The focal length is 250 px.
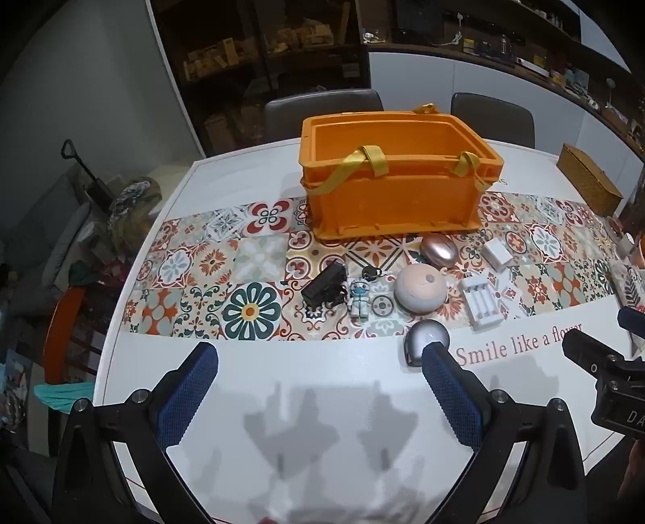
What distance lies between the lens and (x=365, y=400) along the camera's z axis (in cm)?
25.6

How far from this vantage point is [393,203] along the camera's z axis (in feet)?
1.11

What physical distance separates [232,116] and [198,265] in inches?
40.75

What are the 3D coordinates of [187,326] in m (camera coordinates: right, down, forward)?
(-0.206, 0.082, 0.341)

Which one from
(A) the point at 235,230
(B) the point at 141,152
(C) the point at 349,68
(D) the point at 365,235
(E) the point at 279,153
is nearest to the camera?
(D) the point at 365,235

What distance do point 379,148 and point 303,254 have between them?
19.8 cm

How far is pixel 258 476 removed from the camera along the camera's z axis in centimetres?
21.5

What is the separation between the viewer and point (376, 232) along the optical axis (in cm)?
37.5

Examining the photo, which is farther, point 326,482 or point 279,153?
point 279,153

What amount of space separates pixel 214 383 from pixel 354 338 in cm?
19.5

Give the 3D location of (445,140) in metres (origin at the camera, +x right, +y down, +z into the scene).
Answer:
(0.246, -0.262, 0.390)

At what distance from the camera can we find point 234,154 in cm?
65.8

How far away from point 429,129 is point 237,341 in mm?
491

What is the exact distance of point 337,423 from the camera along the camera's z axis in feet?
0.81

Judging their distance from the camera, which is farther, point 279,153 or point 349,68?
point 349,68

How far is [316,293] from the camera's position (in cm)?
31.6

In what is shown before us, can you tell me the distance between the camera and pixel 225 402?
0.892 ft

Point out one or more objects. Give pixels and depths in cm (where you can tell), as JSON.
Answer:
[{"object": "white plug adapter", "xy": [496, 252], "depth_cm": 31.4}, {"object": "black box", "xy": [326, 285], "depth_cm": 32.1}, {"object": "round pink-grey case", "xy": [419, 288], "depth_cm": 29.2}, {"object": "black key fob", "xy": [371, 273], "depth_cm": 34.4}, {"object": "white battery charger", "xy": [481, 300], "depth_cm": 29.3}, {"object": "grey earbud case", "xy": [423, 342]}]
